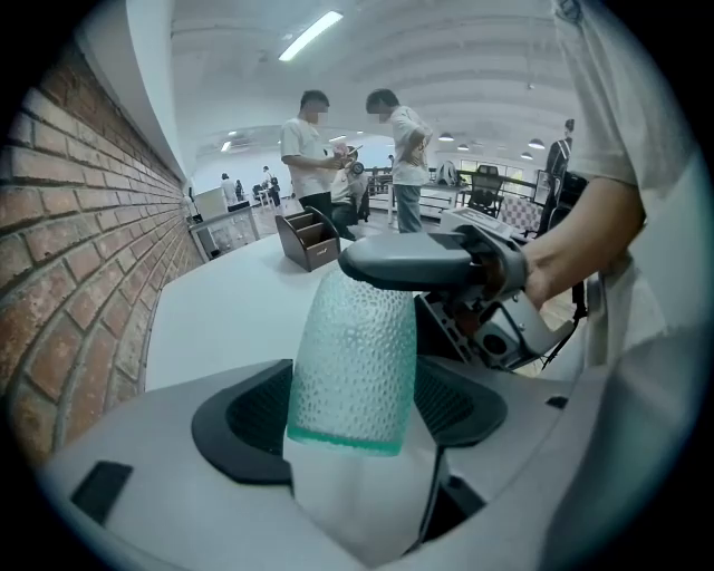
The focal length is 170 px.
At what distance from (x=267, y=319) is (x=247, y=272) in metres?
0.212

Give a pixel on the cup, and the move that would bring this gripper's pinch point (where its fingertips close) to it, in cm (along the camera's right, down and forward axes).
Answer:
[351,357], offset (-0.9, -1.8, -3.7)

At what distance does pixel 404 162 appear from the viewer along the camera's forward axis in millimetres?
1173

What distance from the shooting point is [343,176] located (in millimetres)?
1834

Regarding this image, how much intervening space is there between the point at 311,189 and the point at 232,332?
3.748 feet

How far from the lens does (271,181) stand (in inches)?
154.80

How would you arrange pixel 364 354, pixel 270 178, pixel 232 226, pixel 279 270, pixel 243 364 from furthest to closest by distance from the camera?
pixel 270 178
pixel 232 226
pixel 279 270
pixel 243 364
pixel 364 354

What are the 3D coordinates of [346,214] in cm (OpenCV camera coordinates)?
(-9.5, -73.8, 180.2)

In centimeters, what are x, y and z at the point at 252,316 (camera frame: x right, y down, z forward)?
(-18.8, 6.6, 27.8)

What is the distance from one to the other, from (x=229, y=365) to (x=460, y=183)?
3248 millimetres

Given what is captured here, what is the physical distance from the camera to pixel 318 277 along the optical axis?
367 millimetres

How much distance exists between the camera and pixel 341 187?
183.6 centimetres

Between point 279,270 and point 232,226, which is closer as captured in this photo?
point 279,270

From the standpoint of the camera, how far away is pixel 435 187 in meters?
2.192

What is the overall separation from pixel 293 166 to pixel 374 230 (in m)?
1.871

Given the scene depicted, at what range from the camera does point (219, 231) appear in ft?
8.769

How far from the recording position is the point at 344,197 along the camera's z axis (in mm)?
1856

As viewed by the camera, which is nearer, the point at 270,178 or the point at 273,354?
the point at 273,354
